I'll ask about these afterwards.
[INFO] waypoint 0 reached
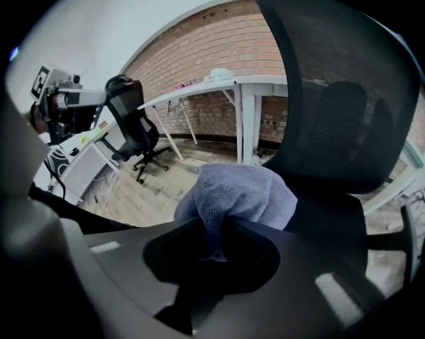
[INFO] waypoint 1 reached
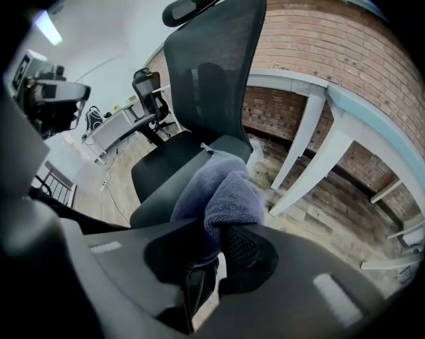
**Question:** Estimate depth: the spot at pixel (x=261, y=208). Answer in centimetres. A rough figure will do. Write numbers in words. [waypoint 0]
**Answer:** Nine centimetres.

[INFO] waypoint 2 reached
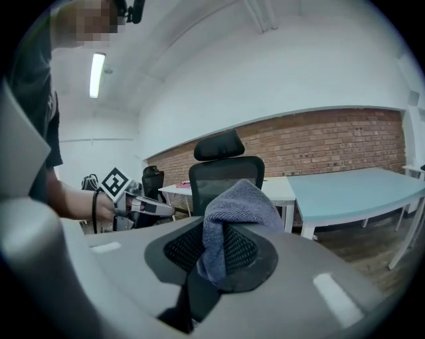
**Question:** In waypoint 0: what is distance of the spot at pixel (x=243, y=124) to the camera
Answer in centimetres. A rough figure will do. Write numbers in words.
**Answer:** Forty-six centimetres.

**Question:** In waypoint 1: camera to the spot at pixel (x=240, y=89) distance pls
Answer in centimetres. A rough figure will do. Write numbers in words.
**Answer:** Twenty-three centimetres.

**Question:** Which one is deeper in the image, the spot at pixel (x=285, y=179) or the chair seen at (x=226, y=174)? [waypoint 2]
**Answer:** The spot at pixel (x=285, y=179).

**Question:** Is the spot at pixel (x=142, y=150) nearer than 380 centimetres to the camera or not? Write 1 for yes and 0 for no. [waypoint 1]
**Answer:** 1

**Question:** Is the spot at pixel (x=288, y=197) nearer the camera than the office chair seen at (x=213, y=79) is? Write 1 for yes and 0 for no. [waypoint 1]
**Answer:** 0

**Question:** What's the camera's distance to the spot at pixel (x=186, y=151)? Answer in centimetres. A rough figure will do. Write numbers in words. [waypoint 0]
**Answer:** One hundred thirty-four centimetres.

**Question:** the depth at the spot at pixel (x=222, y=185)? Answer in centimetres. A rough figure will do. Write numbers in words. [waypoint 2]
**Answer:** Fifty-nine centimetres.

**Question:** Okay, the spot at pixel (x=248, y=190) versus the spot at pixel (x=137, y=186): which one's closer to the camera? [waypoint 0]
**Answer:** The spot at pixel (x=248, y=190).

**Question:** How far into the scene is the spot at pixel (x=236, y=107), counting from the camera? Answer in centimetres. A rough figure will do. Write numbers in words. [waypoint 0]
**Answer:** Forty-eight centimetres.

